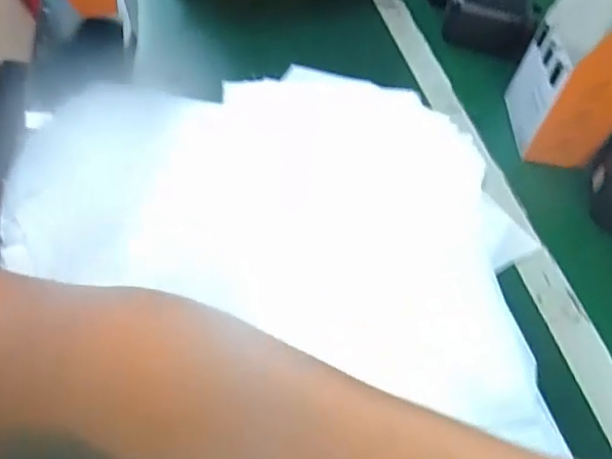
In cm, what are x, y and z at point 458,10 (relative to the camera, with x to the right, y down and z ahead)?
(16.8, -24.4, 70.3)

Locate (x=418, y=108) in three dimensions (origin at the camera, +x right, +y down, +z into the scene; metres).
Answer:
(0.112, -0.123, 0.638)

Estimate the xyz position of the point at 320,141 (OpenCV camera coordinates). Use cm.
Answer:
(1.4, -9.3, 66.1)

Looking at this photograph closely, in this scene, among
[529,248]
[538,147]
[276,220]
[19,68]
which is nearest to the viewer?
[529,248]

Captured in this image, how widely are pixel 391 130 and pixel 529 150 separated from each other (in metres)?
0.131

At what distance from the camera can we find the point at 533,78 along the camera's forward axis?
625 mm

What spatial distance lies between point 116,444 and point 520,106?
52.1 cm

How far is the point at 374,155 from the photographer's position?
653mm

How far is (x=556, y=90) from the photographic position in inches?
22.46

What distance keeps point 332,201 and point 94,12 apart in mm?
332

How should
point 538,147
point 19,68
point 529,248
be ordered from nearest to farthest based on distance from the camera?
point 529,248, point 538,147, point 19,68

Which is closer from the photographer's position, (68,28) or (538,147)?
(538,147)

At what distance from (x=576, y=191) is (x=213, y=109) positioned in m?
0.356

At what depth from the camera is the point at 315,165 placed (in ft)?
2.203

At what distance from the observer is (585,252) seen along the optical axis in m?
0.638

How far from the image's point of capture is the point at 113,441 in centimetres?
25.8

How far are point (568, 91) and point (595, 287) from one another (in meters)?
0.206

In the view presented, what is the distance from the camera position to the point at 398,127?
641 mm

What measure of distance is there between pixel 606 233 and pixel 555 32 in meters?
0.193

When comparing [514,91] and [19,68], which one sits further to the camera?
[19,68]

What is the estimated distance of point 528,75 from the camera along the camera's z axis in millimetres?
635

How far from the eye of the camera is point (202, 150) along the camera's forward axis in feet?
2.049

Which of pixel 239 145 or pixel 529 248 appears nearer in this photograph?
pixel 529 248
